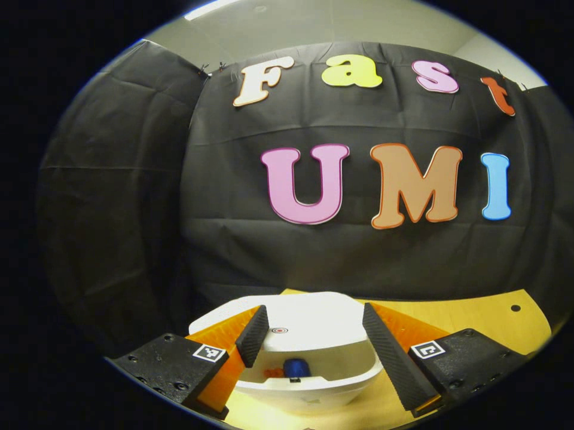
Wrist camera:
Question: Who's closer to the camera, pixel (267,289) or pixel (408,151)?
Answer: pixel (408,151)

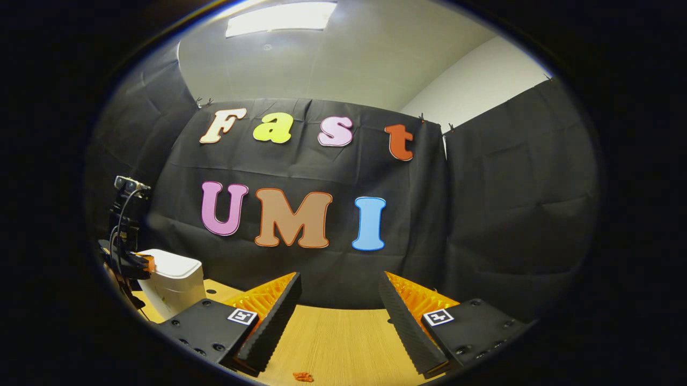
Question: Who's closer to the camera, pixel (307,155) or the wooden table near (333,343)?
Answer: the wooden table near (333,343)

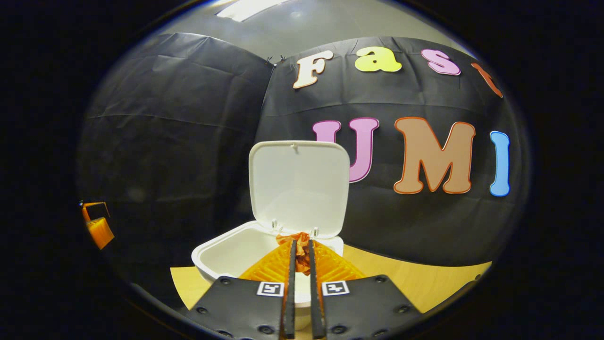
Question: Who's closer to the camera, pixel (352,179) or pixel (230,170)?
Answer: pixel (352,179)

